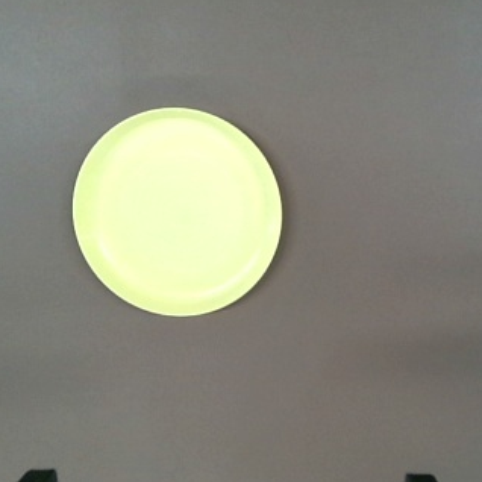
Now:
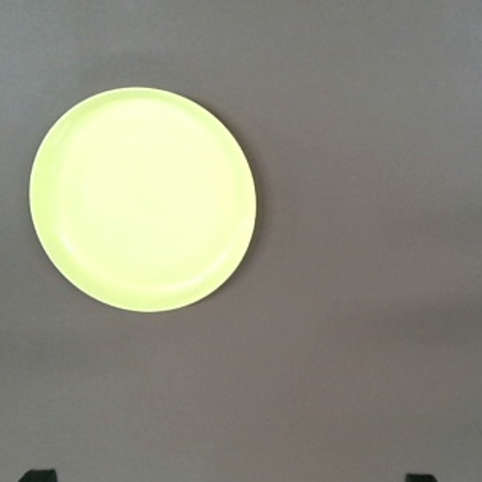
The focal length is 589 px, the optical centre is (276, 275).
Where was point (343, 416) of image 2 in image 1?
[357, 423]
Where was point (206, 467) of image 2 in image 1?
[225, 470]
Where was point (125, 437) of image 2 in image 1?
[148, 438]
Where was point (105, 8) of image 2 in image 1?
[149, 36]
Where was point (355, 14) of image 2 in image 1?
[377, 47]
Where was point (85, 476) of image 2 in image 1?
[108, 476]
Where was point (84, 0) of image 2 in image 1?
[131, 29]
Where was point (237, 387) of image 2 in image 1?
[257, 392]
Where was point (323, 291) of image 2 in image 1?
[341, 302]
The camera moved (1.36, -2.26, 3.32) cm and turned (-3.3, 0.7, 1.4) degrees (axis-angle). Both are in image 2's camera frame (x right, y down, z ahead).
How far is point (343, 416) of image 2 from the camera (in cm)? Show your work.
In image 1: (357, 423)
Lens distortion: small
Without the rotation = (357, 423) rotated by (3.3, -0.7, -1.4) degrees = (352, 385)
Disparity in y = 385 - 416 = -31 px
Pixels from centre = 385 - 275 = 110 px
Depth = (focal length * move down - pixels from centre * move ahead) / disparity = (589 * (-2.26) - 110 * 3.32) / (-31) = (-1331.14 - 365.2) / (-31) = -1696.34 / (-31) = 54.7 cm
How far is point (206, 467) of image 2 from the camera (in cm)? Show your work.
In image 1: (225, 470)
Lens distortion: small
Without the rotation = (225, 470) rotated by (3.3, -0.7, -1.4) degrees = (223, 434)
Disparity in y = 434 - 467 = -33 px
Pixels from centre = 434 - 275 = 159 px
Depth = (focal length * move down - pixels from centre * move ahead) / disparity = (589 * (-2.26) - 159 * 3.32) / (-33) = (-1331.14 - 527.88) / (-33) = -1859.02 / (-33) = 56.3 cm
